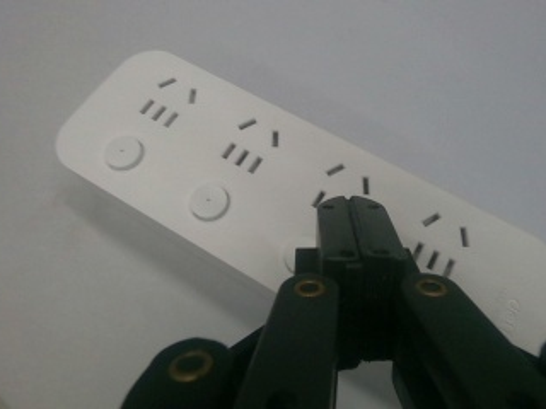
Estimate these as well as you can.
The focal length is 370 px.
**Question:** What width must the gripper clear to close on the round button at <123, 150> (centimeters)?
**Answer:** Around 1.5 centimeters across.

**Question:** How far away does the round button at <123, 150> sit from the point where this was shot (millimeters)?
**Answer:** That's 148 millimeters.

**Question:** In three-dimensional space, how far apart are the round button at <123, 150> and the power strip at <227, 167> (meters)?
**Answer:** Straight line: 0.042 meters.

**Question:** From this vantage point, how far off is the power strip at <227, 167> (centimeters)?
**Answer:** Its depth is about 14.8 centimeters.

